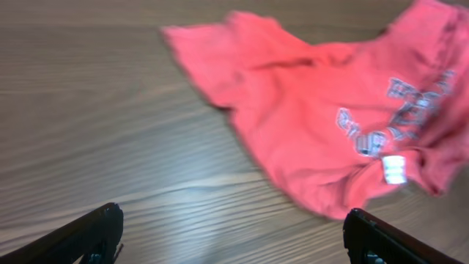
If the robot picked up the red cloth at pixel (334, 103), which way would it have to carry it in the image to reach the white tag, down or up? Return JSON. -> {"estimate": "down"}
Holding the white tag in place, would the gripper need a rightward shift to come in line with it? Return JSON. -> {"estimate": true}
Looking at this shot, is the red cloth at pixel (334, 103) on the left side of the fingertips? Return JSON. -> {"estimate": false}
